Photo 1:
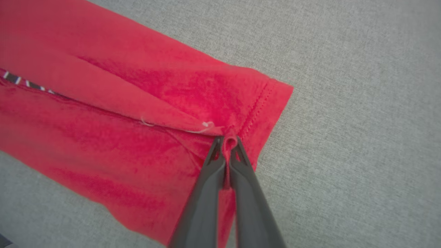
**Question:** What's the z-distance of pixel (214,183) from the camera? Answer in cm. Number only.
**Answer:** 7.2

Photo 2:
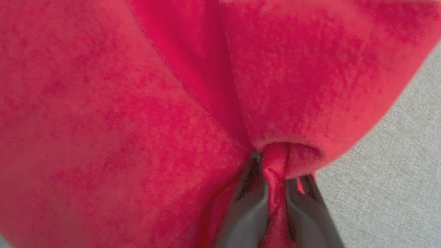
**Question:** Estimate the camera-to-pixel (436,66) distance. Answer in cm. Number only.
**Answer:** 21.0

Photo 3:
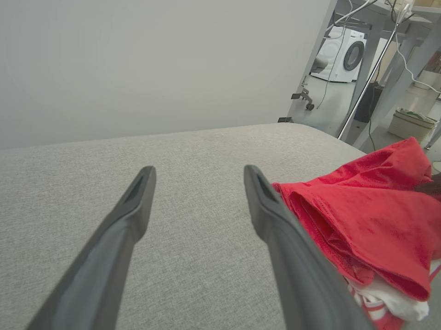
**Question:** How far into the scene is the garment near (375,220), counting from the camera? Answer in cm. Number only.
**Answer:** 28.1

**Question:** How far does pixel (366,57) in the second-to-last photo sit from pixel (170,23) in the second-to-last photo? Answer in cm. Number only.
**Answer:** 7.1

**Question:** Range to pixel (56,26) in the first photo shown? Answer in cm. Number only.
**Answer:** 13.7

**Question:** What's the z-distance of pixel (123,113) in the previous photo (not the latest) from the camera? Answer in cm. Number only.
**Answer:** 10.4

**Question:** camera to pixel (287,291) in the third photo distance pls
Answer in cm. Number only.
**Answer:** 6.7

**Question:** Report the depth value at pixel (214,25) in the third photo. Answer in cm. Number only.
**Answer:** 56.5

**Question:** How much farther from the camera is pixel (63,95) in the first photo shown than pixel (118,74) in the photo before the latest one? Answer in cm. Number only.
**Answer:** 2.4

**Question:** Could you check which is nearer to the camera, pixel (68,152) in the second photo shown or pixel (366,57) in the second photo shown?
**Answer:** pixel (366,57) in the second photo shown

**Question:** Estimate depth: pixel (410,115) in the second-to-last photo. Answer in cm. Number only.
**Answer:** 20.0

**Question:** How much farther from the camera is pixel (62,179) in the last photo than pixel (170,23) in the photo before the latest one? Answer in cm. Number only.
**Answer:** 15.1

